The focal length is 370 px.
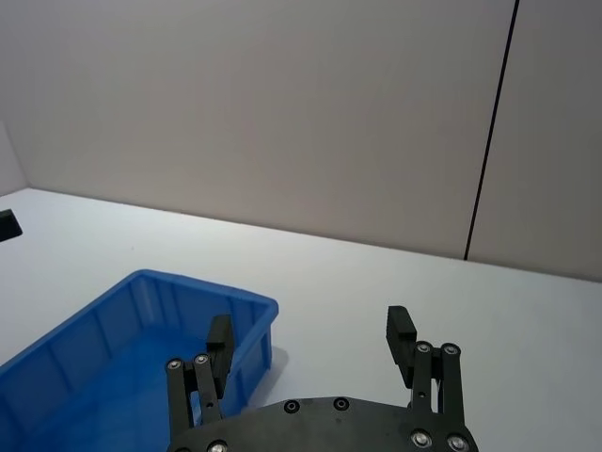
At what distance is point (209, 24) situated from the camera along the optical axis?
54.9cm

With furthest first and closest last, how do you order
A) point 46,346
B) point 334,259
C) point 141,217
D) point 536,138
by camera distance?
point 141,217 > point 334,259 > point 536,138 > point 46,346

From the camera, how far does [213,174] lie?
663 millimetres

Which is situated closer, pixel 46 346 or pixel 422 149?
pixel 46 346

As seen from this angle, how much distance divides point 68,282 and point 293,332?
13.58 inches

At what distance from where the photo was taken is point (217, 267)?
21.89 inches

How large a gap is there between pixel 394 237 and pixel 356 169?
0.127m

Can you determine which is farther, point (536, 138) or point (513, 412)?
point (536, 138)

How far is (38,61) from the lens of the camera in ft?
2.268

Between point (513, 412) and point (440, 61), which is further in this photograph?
point (440, 61)

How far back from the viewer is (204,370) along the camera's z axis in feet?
0.447

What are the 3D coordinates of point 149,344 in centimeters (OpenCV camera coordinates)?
(-16.6, 13.0, 40.6)

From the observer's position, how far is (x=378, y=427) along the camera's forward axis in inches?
3.84

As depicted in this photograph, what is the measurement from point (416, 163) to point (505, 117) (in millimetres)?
123

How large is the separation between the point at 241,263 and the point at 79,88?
46.4 centimetres

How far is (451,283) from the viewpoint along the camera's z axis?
505mm

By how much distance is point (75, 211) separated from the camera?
0.736 meters

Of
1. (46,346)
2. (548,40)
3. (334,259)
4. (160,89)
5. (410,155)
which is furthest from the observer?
(160,89)

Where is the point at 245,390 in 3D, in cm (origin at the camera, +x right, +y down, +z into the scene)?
(-4.8, 14.6, 33.0)

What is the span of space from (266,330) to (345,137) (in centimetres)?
32.5

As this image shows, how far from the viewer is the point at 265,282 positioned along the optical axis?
0.519 metres

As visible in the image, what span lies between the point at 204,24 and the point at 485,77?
0.402 metres

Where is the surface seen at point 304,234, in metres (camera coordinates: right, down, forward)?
(0.008, 0.014, 0.634)
